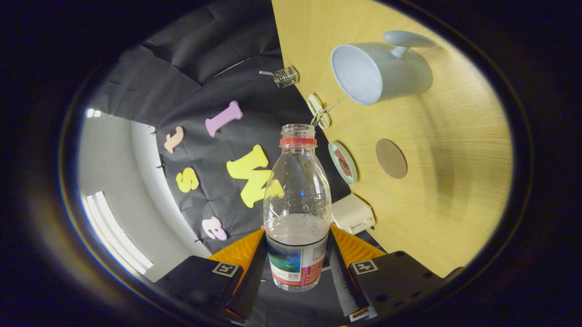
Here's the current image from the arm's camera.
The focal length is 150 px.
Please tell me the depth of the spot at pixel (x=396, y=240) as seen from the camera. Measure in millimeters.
The depth is 417 millimeters.
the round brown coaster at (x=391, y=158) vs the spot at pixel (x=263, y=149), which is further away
The spot at pixel (x=263, y=149) is deeper.
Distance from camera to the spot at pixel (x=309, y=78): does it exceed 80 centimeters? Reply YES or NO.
NO
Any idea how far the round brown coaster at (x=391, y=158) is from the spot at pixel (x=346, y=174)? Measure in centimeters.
Close to 30.4 centimeters.
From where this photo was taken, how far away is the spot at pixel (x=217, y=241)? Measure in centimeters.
Its depth is about 101.8 centimeters.
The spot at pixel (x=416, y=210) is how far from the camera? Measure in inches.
It's about 10.2 inches away.
